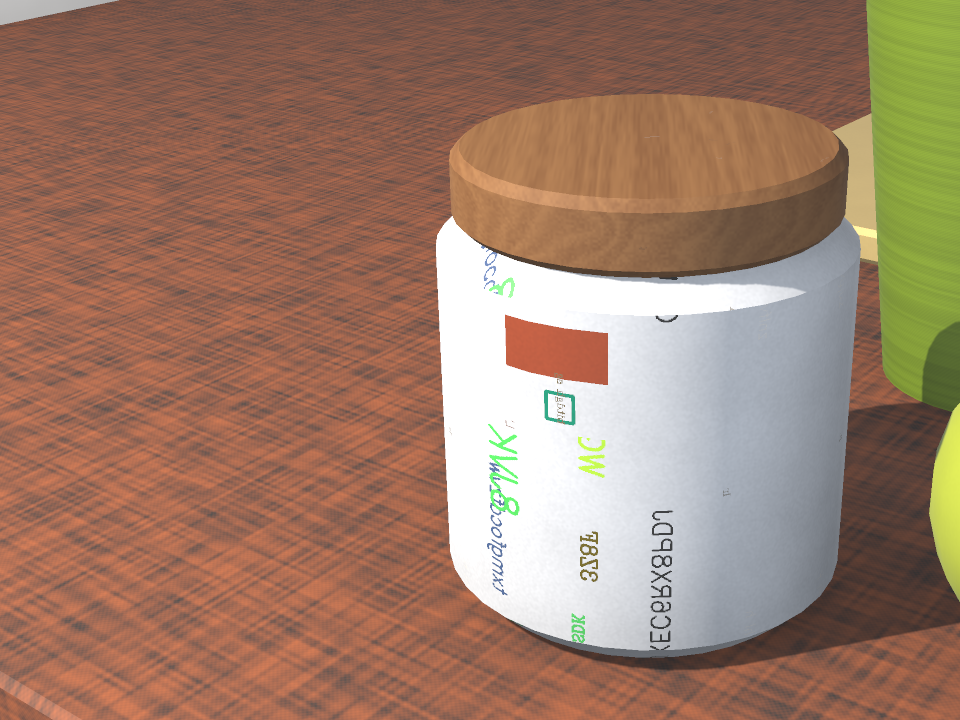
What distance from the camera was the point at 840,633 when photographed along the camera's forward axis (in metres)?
0.310

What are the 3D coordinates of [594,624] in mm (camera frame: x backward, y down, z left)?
(-296, 52, -23)

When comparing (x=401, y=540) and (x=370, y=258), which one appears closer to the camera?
(x=401, y=540)

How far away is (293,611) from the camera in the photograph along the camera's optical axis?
0.324m

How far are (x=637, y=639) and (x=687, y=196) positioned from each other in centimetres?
9.0

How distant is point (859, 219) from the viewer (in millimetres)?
510

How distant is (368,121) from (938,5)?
37.7 centimetres

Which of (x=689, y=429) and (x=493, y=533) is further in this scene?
(x=493, y=533)

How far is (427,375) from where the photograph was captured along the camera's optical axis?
0.433m

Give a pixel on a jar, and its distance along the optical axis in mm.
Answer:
(647, 367), 271 mm

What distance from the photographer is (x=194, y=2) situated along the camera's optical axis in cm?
98.3

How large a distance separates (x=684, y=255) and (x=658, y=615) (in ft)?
0.241

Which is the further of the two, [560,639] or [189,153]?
[189,153]

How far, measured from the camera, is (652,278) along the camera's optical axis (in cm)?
27.0

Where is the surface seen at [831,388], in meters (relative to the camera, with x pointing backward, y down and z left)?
(-0.291, 0.006, -0.068)

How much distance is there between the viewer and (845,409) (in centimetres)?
30.3

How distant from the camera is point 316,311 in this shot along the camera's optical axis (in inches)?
18.95

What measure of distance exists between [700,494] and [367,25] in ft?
2.176
